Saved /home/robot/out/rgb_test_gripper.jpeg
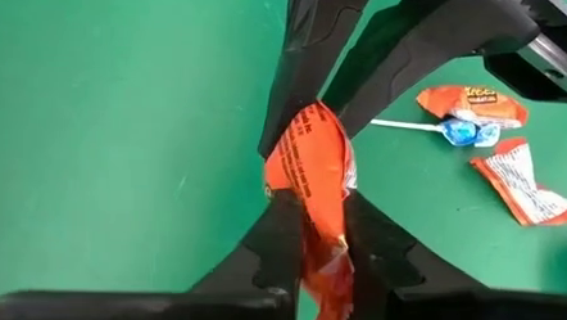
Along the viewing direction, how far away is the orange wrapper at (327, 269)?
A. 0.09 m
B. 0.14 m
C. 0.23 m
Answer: A
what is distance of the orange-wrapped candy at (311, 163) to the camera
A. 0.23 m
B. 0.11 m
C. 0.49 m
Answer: B
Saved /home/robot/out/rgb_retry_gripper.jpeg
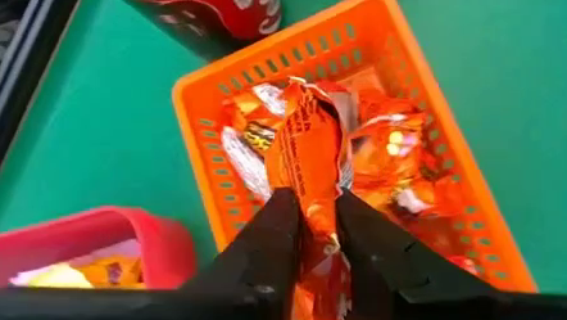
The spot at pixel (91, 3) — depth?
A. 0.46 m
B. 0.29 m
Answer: B
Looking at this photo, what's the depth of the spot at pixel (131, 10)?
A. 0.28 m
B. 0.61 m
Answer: A
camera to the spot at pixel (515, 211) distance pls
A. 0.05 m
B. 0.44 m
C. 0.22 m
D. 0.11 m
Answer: C
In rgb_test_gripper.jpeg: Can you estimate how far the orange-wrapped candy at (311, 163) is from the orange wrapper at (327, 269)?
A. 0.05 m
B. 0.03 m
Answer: B
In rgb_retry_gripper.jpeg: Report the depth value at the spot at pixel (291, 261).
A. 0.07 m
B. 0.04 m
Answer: A
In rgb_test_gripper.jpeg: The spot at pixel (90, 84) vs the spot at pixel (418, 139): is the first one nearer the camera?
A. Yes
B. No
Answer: A
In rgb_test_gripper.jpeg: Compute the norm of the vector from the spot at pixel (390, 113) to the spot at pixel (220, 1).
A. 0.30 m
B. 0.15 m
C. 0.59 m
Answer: B
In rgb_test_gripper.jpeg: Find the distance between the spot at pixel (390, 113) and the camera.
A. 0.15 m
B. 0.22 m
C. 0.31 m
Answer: C
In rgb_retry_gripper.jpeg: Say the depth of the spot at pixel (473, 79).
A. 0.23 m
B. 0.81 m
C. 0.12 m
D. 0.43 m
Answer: A
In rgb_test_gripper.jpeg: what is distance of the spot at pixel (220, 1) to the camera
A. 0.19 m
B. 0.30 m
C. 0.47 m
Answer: B
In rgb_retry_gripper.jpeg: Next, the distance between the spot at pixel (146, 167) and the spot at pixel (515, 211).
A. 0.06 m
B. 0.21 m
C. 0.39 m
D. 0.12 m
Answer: B
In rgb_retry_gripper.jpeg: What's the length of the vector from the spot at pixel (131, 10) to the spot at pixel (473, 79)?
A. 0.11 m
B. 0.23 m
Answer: B
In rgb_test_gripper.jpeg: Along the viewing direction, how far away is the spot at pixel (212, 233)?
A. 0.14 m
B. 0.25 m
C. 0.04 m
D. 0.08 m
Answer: B
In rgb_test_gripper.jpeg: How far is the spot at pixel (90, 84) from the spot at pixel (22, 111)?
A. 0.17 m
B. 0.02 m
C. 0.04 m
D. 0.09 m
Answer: C
